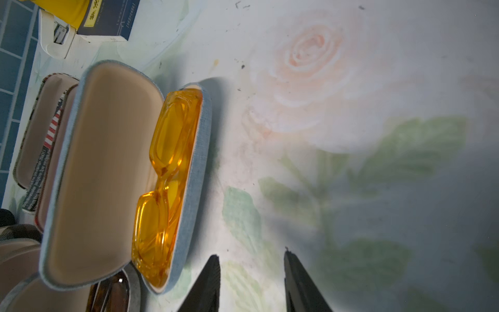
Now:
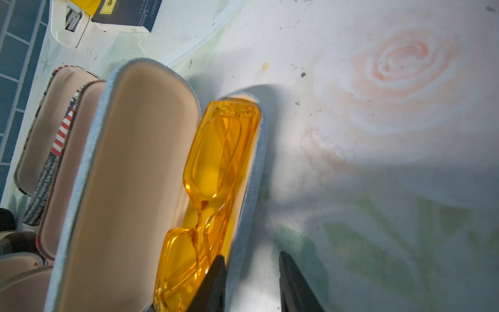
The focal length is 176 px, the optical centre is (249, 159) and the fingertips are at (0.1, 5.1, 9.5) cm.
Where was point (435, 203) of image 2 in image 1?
[328, 153]
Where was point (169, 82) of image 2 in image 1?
[133, 78]
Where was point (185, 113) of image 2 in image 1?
[151, 104]
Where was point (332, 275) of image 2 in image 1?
[264, 218]
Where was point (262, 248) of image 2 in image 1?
[214, 206]
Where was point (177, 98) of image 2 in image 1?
[143, 91]
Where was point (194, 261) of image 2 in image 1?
[156, 214]
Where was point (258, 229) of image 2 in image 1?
[212, 192]
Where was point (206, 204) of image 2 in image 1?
[165, 171]
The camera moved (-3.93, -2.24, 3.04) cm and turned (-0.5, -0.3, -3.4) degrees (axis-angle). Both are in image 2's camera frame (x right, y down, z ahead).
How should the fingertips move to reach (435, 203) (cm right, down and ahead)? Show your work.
In image 1: (328, 153)
Lens distortion: small
Without the rotation = (328, 153) rotated by (0.5, 0.3, 3.4) degrees = (329, 156)
Disparity in x = 329 − 435 = -106 px
Pixels from centre = 329 − 249 = 80 px
Depth = (focal length × move right − pixels from centre × move ahead) / disparity = (176 × (-3.93) − 80 × 3.04) / (-106) = (-691.68 − 243.2) / (-106) = -934.88 / (-106) = 8.8 cm
Right of the camera ≈ 9.4 cm
Down from the camera ≈ 2.0 cm
From the fingertips = (right, down, depth) − fingertips = (9.4, 2.0, 8.8) − (0.1, 5.1, 9.5) = (9.3, -3.1, -0.7) cm
Between the fingers? no
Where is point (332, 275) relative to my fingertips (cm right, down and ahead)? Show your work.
In image 1: (264, 218)
Lens distortion: small
Without the rotation = (264, 218) rotated by (0.5, 0.3, 3.4) degrees = (261, 217)
Disparity in x = 261 − 332 = -71 px
Pixels from centre = 261 − 249 = 12 px
Depth = (focal length × move right − pixels from centre × move ahead) / disparity = (176 × (-3.93) − 12 × 3.04) / (-71) = (-691.68 − 36.48) / (-71) = -728.16 / (-71) = 10.3 cm
Right of the camera ≈ 4.9 cm
Down from the camera ≈ 6.3 cm
From the fingertips = (right, down, depth) − fingertips = (4.9, 6.3, 10.3) − (0.1, 5.1, 9.5) = (4.8, 1.2, 0.8) cm
Between the fingers? maybe
